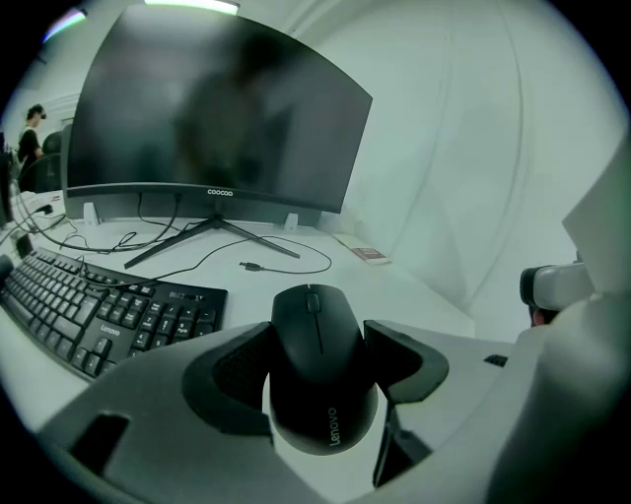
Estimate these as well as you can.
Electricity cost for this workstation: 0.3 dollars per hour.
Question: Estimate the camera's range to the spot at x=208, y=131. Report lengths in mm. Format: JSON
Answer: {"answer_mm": 161}

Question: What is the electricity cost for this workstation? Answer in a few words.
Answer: 0.3 dollars per hour

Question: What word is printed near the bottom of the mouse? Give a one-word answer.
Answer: Lenovo

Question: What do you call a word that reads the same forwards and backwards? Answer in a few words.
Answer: A palindrome

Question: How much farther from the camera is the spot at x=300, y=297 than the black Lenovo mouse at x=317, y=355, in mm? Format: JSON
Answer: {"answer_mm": 30}

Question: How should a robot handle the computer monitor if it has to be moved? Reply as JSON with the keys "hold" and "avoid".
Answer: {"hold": "the stand and the frame, keeping it upright", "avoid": "pressing on the screen or pulling the cables"}

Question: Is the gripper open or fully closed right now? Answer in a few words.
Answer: Partly open, around the mouse

